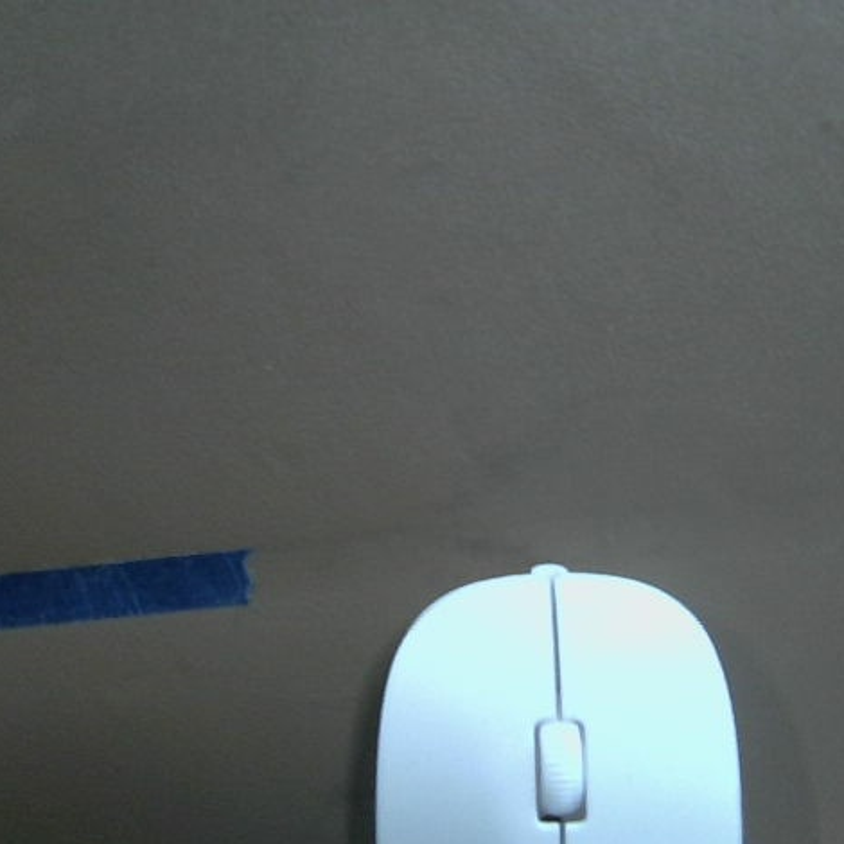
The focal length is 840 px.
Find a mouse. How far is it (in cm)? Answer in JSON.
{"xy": [555, 726], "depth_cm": 12.4}
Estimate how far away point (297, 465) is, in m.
0.139
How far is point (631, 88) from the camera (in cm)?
12.8
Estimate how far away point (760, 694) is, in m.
0.148
